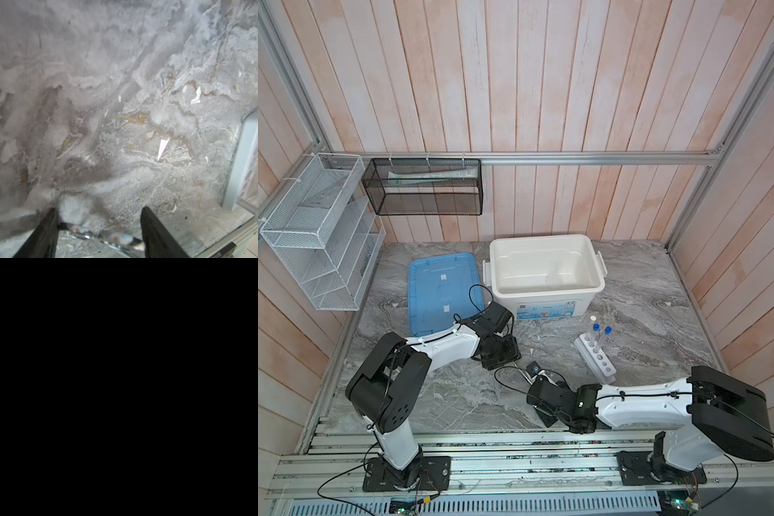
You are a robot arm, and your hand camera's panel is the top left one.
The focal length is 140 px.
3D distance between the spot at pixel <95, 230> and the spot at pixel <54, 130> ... 0.09m
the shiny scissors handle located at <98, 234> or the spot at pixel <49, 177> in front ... the spot at pixel <49, 177>
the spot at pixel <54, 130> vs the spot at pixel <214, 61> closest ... the spot at pixel <54, 130>
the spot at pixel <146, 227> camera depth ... 0.08m
